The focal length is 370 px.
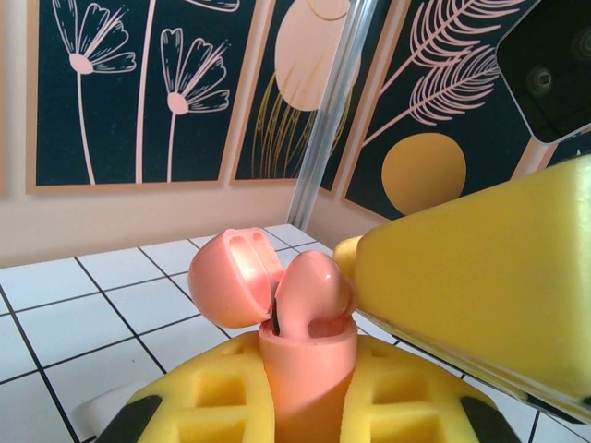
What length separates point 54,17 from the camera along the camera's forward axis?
1.387 ft

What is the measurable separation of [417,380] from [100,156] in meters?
0.57

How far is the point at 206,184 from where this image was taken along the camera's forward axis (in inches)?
27.53

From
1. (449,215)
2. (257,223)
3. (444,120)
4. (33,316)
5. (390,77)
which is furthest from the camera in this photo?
(257,223)

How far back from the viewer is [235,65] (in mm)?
633

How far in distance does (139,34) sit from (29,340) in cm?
40.8

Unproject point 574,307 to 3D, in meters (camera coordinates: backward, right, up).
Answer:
(-0.048, 0.037, -0.011)

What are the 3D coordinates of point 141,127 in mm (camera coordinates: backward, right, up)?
(-557, -233, 147)

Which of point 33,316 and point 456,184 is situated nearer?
point 33,316

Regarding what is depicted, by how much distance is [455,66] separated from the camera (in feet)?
2.27

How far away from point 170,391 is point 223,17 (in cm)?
63.3

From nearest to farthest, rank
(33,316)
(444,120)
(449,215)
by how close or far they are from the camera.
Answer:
(449,215) < (33,316) < (444,120)

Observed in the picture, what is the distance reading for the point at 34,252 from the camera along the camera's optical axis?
0.52 metres

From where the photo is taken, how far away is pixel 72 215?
534 millimetres

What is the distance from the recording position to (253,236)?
9.1 cm

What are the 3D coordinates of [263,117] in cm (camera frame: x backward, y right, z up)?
(-73.5, -6.1, 21.3)

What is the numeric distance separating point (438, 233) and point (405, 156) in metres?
0.76

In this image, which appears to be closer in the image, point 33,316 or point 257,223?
point 33,316

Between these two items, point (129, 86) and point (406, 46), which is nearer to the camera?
point (129, 86)

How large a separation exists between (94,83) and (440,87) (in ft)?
1.99

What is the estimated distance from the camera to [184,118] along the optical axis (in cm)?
60.4

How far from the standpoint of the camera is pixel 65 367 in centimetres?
37.4

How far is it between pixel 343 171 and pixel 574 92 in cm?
76.2
